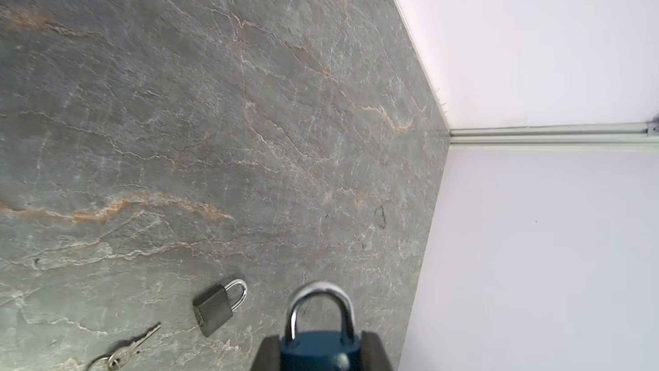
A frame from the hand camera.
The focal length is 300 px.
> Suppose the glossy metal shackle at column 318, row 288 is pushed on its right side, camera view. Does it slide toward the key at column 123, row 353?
yes
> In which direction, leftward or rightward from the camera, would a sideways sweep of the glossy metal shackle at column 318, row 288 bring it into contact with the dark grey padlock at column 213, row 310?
leftward
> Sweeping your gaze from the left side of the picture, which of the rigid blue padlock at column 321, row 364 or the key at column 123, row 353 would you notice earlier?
the key
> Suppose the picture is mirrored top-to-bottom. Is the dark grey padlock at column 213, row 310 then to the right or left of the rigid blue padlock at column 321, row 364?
left
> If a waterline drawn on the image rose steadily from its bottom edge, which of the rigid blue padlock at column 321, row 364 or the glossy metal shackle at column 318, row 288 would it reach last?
the glossy metal shackle
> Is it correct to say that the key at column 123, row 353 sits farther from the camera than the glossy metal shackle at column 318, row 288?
yes
